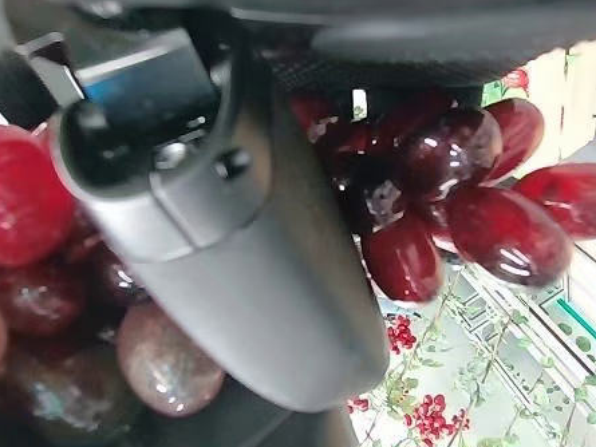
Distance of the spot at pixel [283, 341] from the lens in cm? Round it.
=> 6 centimeters.
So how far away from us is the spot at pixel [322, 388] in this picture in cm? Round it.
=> 7 centimeters.
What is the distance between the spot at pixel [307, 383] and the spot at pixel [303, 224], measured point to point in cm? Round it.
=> 3 centimeters.
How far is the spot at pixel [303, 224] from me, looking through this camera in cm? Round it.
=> 6 centimeters.
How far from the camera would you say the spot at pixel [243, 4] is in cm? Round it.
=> 5 centimeters.
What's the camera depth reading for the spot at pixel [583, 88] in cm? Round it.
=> 53 centimeters.
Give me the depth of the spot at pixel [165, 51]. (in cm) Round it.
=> 5 centimeters.
